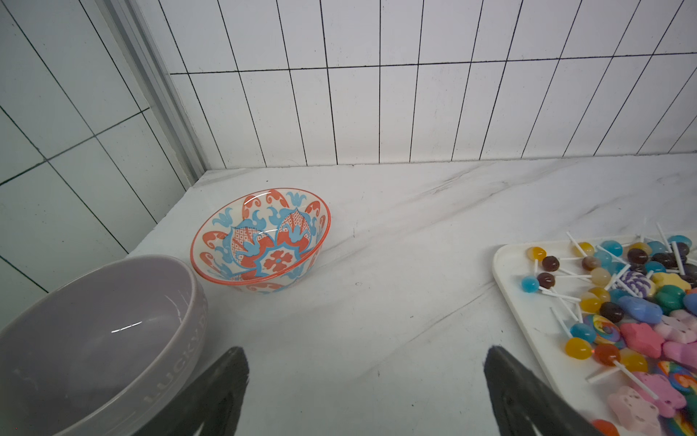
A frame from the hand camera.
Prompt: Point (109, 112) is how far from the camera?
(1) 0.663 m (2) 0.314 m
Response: 2

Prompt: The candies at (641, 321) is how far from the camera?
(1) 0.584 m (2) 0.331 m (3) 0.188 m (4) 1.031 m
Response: 3

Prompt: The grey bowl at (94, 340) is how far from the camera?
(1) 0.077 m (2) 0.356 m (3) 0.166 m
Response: 3

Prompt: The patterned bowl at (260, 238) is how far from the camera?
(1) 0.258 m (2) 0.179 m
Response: 1

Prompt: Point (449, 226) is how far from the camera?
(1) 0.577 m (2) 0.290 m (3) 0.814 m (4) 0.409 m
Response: 2

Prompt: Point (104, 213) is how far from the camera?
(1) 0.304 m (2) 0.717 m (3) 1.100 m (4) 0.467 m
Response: 1

